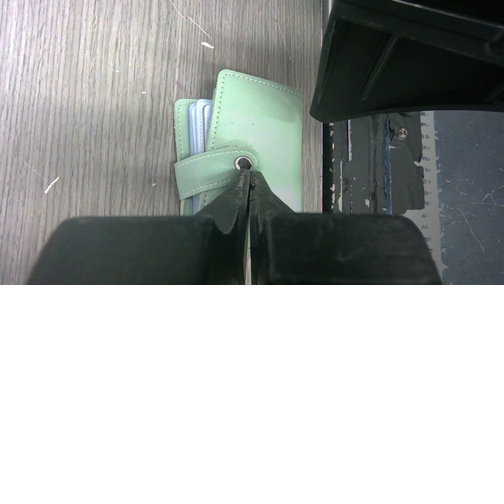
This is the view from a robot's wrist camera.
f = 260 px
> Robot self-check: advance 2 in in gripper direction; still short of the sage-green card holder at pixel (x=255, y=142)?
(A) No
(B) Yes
(A)
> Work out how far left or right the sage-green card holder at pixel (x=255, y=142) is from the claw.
right 0.2 in
